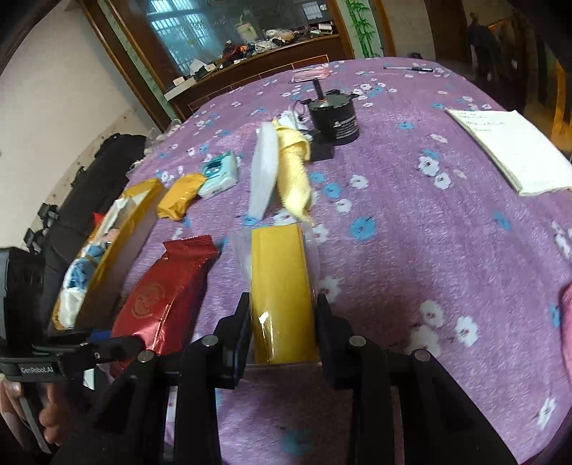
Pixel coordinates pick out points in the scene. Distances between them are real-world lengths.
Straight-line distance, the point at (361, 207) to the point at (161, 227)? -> Around 10.5 inches, point to point.
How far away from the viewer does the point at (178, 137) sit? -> The camera is 21.1 inches from the point at (178, 137).
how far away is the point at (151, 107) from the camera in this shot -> Looks like 49.1 inches.
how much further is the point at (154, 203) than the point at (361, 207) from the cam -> Something like 4.5 inches.
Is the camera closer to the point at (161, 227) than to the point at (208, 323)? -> no
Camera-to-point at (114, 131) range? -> Roughly 46.1 inches from the viewpoint.
